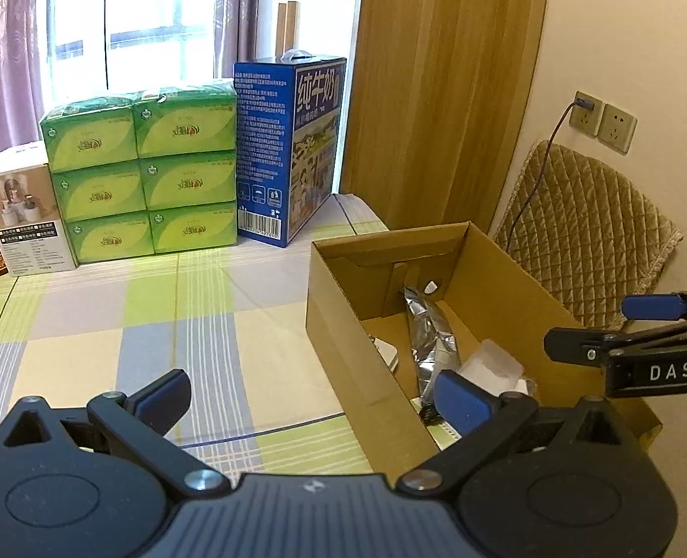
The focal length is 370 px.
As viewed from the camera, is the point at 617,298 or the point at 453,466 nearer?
the point at 453,466

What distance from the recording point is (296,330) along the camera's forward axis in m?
0.448

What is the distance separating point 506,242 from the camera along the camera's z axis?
2.846ft

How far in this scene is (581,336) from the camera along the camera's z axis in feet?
0.547

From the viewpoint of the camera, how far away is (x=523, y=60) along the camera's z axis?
27.94 inches

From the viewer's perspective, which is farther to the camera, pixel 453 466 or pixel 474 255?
pixel 474 255

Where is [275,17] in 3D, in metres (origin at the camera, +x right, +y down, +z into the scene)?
(-0.186, -0.784, 0.906)

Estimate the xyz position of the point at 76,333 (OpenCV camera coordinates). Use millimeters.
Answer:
(-334, 68, 381)

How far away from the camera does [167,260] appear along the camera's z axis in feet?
1.686

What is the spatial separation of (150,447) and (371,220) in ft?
2.099

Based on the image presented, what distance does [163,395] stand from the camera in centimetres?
10.7

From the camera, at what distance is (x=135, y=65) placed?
119.7 cm

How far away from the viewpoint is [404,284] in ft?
1.501

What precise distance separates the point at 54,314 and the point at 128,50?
133.9 centimetres

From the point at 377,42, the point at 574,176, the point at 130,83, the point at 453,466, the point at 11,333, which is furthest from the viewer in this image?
the point at 130,83

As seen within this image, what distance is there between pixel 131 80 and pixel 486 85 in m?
1.363

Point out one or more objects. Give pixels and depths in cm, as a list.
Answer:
- white product box (28, 217): 38.5 cm
- blue milk carton (288, 149): 48.0 cm
- checked tablecloth (71, 335): 37.6 cm

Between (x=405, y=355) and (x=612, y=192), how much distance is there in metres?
0.573
